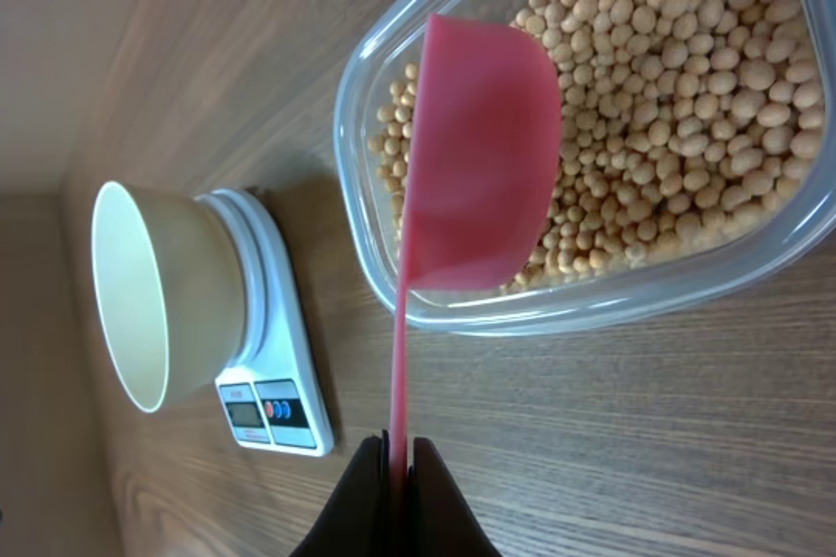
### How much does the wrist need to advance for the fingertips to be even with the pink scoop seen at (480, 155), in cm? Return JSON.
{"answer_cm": 3.7}

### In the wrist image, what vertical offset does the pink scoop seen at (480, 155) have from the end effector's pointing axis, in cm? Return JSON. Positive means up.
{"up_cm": 5.0}

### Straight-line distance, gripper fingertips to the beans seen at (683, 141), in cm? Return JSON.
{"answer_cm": 11.8}

